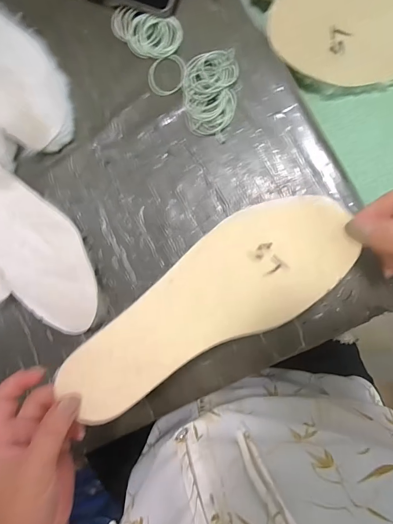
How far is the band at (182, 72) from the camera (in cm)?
36.6
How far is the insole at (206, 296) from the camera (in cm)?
27.2
